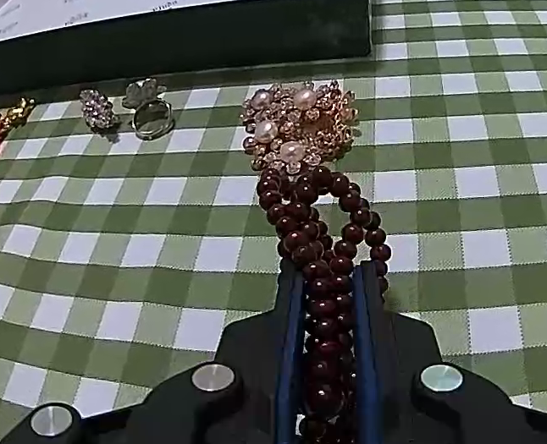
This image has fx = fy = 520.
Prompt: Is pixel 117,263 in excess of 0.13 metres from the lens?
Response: yes

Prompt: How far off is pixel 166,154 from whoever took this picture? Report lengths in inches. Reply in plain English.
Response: The camera sees pixel 166,154 at a depth of 8.5 inches.

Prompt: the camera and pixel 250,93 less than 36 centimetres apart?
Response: yes

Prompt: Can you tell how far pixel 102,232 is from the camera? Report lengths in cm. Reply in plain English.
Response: The range from the camera to pixel 102,232 is 19.3 centimetres.

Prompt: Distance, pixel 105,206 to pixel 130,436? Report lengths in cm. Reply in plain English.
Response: The segment joining pixel 105,206 and pixel 130,436 has a length of 14.8 centimetres.

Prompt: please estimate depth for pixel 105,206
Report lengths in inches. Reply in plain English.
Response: The camera is separated from pixel 105,206 by 8.0 inches.

